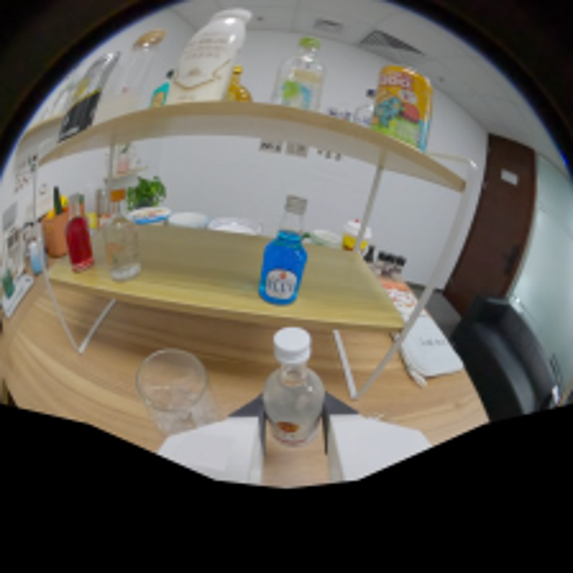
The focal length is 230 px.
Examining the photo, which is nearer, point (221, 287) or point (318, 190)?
point (221, 287)

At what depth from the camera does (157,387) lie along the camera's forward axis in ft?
0.578

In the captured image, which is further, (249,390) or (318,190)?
(318,190)

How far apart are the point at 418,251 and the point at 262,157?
192.3 cm

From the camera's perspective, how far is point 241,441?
75 millimetres

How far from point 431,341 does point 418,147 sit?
447 mm

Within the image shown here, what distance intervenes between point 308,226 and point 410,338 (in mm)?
1739

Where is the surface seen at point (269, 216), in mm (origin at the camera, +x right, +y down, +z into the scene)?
(-152, -651, 1948)

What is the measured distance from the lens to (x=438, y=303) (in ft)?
7.402

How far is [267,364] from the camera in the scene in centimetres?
34.1

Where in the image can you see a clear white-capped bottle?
[292,390]

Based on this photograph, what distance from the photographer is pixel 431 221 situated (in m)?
2.004

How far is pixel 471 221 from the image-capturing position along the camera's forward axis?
6.381 ft

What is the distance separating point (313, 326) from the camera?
0.210 m

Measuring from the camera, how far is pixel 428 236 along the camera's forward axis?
2107 millimetres

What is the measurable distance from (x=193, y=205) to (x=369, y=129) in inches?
80.94

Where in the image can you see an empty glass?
[172,384]

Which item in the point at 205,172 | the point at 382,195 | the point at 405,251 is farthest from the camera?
the point at 405,251

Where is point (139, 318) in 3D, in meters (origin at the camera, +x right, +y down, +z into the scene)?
(-0.278, 0.058, 0.354)
